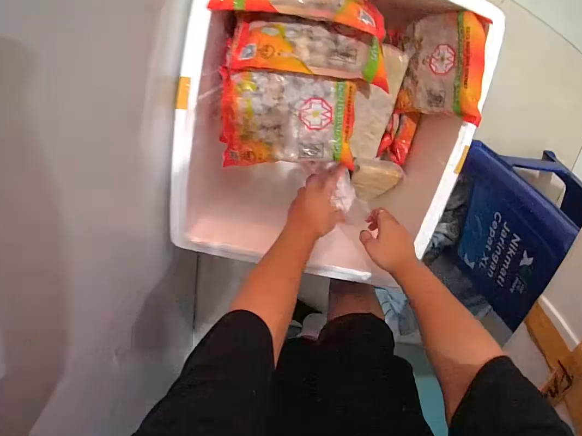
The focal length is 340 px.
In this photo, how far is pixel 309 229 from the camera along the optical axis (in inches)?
18.48

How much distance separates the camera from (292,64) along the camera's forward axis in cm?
41.9

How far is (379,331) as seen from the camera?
1.962 ft

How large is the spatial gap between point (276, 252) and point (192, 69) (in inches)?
10.80

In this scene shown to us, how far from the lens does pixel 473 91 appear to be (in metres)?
0.38

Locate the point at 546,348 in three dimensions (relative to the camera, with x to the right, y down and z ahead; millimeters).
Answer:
(385, 188, 366)

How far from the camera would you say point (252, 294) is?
37.8 centimetres

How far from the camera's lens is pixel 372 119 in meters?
0.55

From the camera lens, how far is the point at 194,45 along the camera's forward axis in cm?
39.6

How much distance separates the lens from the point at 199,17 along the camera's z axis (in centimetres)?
37.5

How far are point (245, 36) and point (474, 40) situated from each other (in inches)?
12.57

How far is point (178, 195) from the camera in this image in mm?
509

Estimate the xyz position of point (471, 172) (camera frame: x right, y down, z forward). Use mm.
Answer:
(457, -123, 763)

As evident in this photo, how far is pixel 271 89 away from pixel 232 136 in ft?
0.33

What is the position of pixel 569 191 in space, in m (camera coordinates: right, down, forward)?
(0.768, -0.092, 0.689)

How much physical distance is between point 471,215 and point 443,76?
46.1cm
